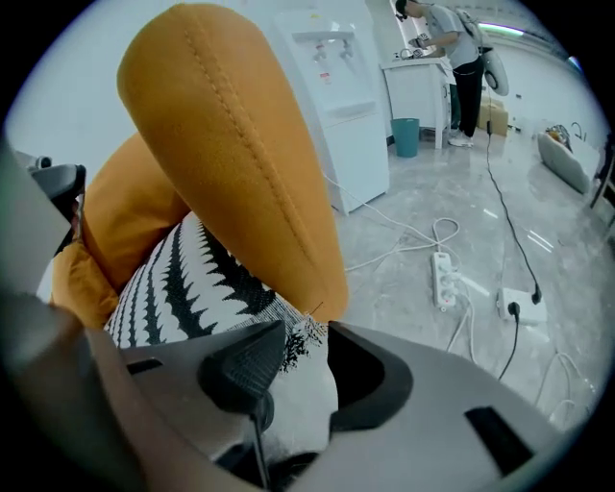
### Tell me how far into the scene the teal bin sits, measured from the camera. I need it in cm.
80.5 centimetres

